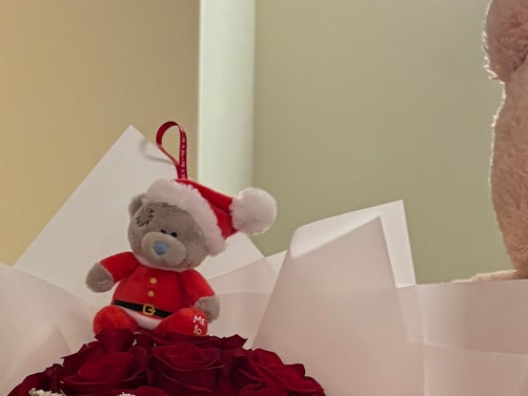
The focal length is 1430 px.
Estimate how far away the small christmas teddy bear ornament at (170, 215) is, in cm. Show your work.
Edge pixels: (187, 136), (93, 329)
Physical size ≈ 12.5 cm
Size in the image = √((187 - 93)² + (329 - 136)²) = 215 px
Distance from the camera = focal length × physical size / size in the image = 1430 × 12.5 / 215 = 83.1 cm
